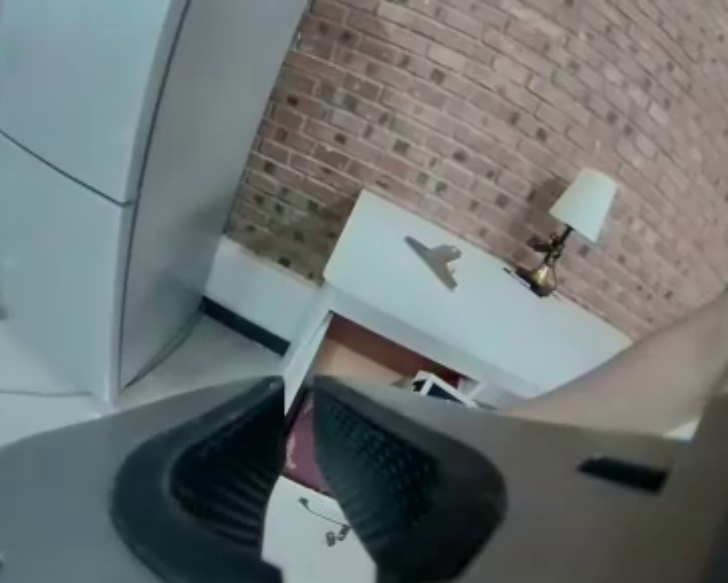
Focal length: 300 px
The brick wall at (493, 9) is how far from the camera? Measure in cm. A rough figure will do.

Maybe 63 cm.

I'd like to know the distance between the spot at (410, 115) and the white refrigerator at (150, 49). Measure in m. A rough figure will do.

The distance is about 0.73 m.

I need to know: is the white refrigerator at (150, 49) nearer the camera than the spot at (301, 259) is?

yes

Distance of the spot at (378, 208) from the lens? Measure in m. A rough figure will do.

Estimated at 0.82 m.

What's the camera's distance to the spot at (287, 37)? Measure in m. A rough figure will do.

About 0.60 m.

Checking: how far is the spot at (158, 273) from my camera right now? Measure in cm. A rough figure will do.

Its depth is about 62 cm.

